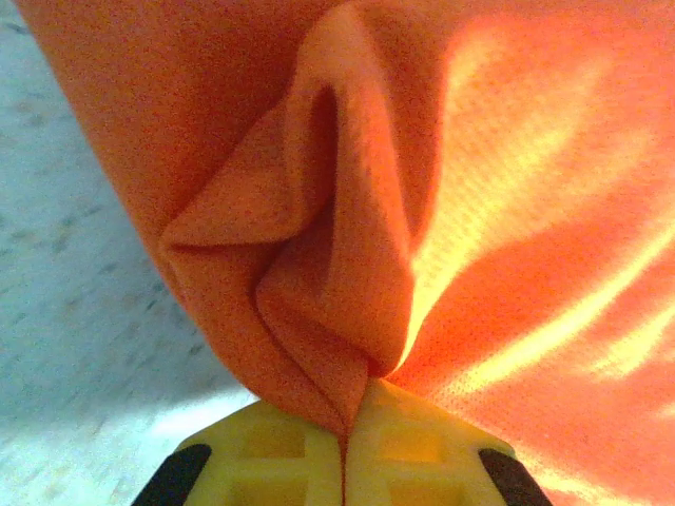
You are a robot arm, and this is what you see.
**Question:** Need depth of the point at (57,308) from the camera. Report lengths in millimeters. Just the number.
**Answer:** 83

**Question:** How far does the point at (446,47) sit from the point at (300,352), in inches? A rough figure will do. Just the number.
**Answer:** 2

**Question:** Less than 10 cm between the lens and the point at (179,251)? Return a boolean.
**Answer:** true

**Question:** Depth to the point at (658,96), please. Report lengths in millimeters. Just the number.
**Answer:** 100

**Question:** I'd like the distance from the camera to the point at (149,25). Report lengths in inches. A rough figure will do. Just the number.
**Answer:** 3

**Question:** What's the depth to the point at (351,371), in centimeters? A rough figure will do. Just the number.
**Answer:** 7

